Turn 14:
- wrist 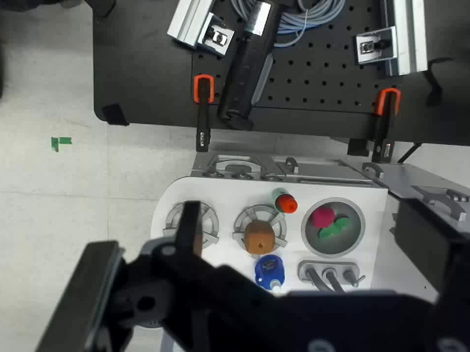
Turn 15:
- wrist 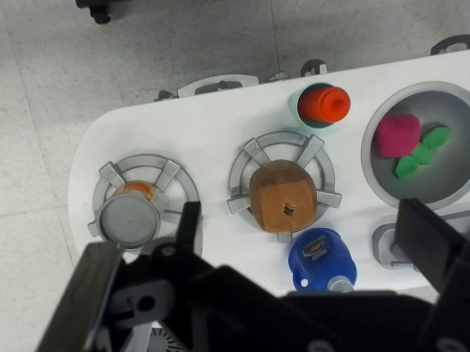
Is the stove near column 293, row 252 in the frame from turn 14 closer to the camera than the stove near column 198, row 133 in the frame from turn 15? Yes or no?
No
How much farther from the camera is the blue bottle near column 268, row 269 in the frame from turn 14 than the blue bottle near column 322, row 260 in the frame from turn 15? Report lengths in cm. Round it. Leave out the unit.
49
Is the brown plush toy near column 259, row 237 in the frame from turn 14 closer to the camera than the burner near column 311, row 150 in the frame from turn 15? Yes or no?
No
